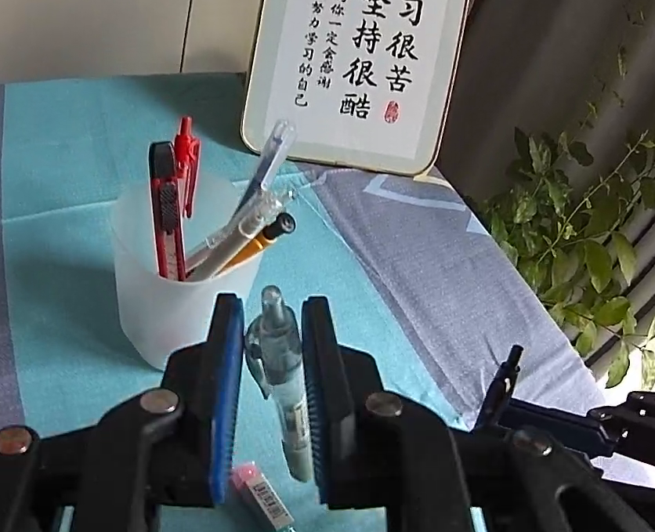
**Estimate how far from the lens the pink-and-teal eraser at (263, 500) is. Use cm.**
About 22.2 cm.

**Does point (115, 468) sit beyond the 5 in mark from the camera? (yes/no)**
no

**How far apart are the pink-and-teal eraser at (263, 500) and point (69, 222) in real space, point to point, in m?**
0.230 m

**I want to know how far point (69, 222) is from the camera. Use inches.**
Close to 12.1 in.

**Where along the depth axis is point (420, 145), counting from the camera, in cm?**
Estimated at 45.2 cm.

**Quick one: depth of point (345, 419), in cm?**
Estimated at 8.3 cm.

